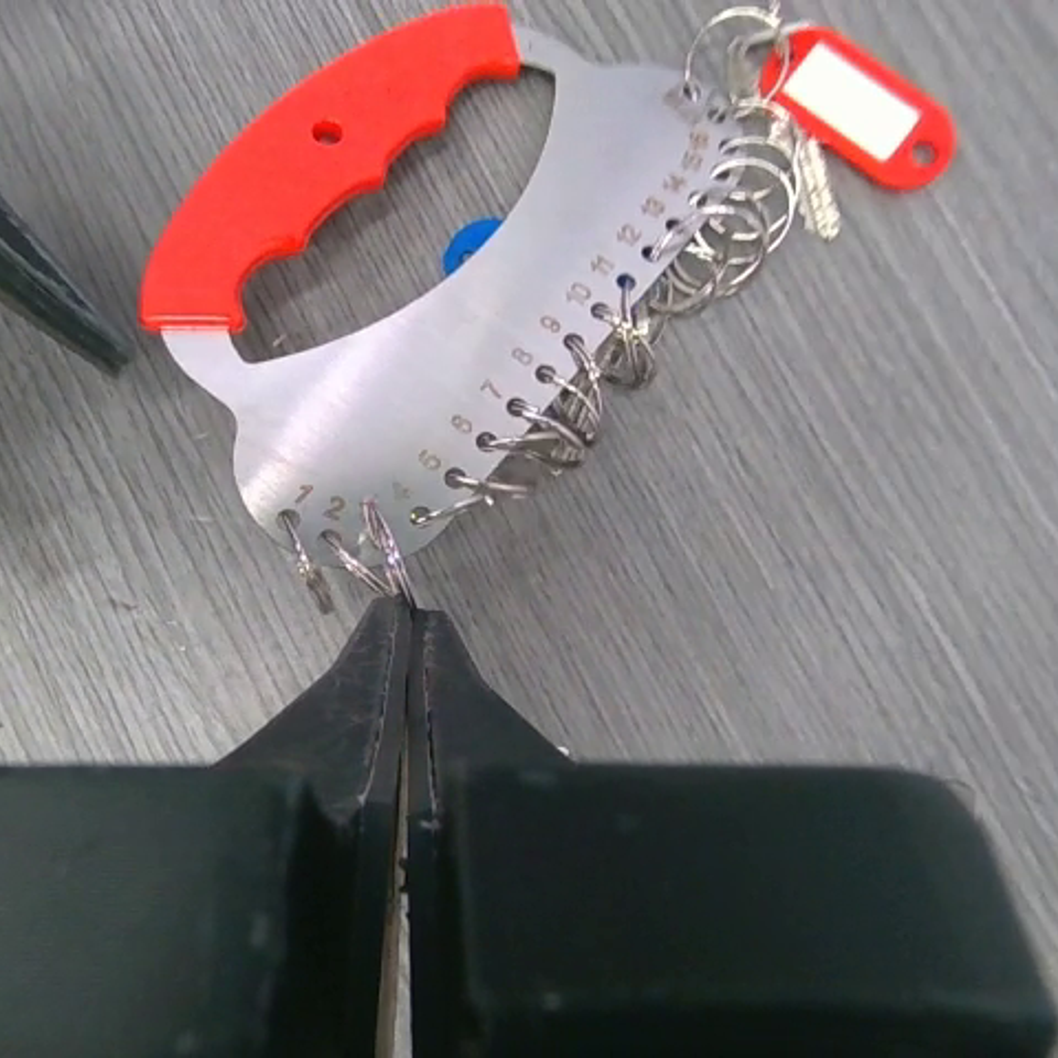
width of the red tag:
2 centimetres
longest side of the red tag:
5 centimetres
